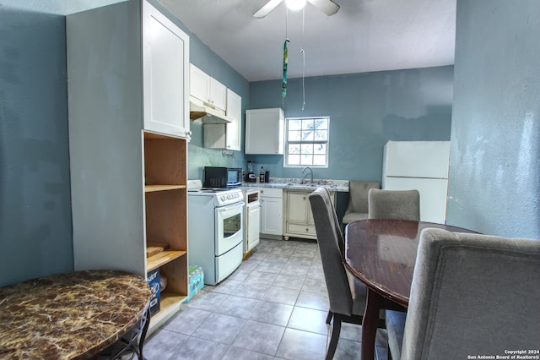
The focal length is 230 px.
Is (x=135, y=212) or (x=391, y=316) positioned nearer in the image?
(x=391, y=316)

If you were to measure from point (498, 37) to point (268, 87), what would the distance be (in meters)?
3.46

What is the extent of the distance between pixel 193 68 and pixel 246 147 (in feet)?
6.06

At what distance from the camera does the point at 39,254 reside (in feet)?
4.13

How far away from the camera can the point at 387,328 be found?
107 cm

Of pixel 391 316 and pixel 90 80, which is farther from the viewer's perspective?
pixel 90 80

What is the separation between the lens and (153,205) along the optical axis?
195 centimetres

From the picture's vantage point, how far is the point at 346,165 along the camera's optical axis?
13.3ft

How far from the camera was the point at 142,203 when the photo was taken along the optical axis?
1358 millimetres

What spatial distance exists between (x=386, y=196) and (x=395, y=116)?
2.25 m

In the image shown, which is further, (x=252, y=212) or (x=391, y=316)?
(x=252, y=212)

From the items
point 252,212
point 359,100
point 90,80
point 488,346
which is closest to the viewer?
point 488,346

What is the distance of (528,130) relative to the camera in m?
1.08

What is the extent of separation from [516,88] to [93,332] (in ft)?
7.01

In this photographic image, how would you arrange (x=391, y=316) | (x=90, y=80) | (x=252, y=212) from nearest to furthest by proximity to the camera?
(x=391, y=316), (x=90, y=80), (x=252, y=212)

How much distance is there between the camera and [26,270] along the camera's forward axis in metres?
1.21

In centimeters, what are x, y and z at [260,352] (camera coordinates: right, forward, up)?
(-6, 149, -109)

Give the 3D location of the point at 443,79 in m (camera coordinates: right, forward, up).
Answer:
(2.64, 3.57, 1.52)

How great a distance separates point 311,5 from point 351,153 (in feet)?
7.72

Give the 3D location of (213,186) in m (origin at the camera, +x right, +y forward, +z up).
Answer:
(-0.73, 3.06, -0.08)

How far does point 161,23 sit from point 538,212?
7.14ft

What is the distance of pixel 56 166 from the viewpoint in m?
1.32

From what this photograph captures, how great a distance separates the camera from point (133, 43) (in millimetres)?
1298
